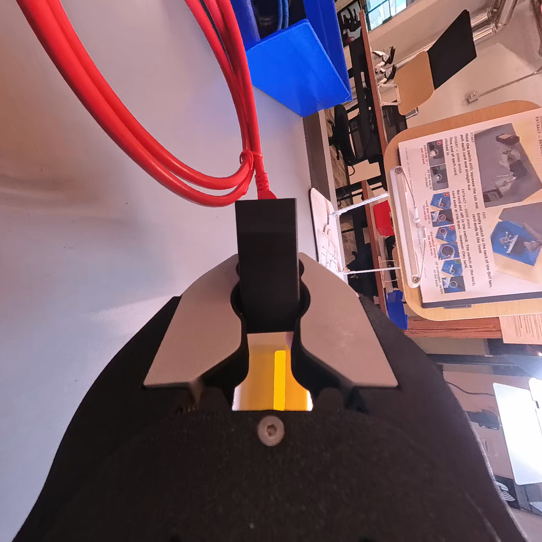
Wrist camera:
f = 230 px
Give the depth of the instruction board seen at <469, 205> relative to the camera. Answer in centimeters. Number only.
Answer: 37.8
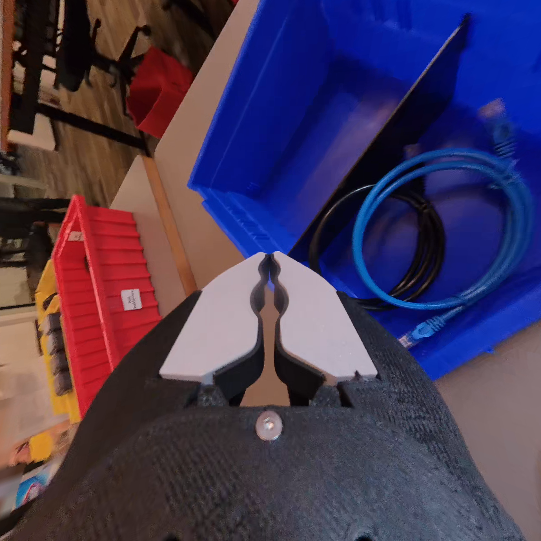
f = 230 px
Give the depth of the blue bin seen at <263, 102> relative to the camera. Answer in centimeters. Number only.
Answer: 23.9
